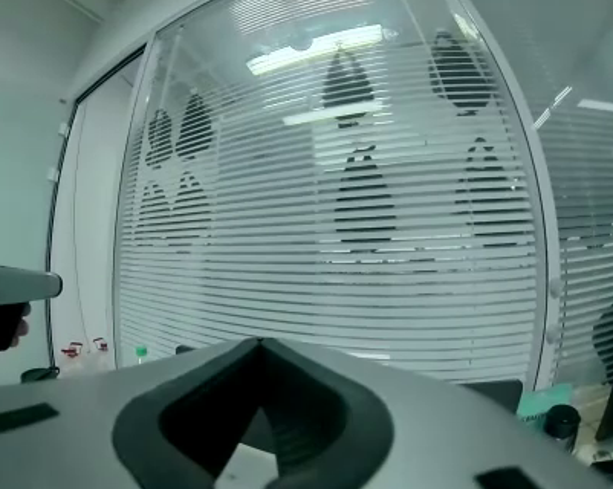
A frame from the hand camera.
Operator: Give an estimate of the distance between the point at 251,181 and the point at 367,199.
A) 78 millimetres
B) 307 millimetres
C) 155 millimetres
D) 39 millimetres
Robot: B)
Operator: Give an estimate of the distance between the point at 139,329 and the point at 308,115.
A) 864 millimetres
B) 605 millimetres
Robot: A)
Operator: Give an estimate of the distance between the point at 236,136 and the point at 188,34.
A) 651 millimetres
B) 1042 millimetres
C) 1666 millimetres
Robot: A)
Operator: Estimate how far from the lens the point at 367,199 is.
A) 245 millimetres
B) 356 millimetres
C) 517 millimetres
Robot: C)
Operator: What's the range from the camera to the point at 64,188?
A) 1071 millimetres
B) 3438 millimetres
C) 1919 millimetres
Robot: A)
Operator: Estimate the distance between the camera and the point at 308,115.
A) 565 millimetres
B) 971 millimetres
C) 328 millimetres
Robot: A)
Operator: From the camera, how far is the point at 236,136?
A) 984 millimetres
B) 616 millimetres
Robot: B)
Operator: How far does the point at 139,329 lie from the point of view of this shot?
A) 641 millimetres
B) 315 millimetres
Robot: A)
